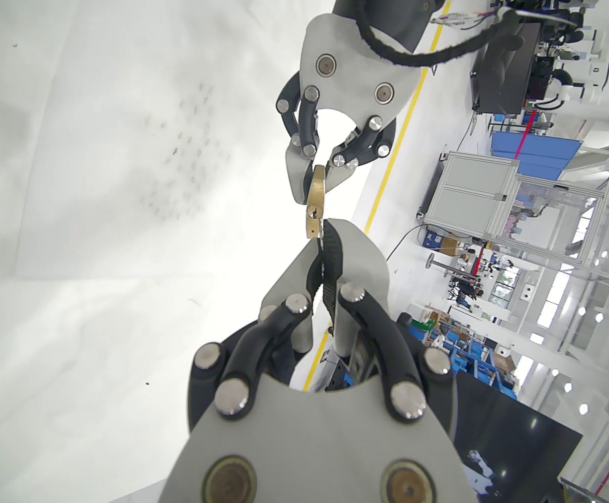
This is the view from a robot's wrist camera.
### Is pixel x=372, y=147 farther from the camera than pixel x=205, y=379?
yes

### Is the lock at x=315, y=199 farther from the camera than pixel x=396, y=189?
no

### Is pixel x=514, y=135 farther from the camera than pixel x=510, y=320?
no

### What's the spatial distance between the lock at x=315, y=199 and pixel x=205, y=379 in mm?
122 mm

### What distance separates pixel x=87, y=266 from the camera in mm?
I'd say 222 mm.

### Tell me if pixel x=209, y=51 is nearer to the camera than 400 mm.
yes

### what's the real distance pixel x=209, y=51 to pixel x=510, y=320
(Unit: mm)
They're about 7646 mm apart.

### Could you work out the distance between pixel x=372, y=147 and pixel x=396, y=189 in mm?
My estimate is 2264 mm.

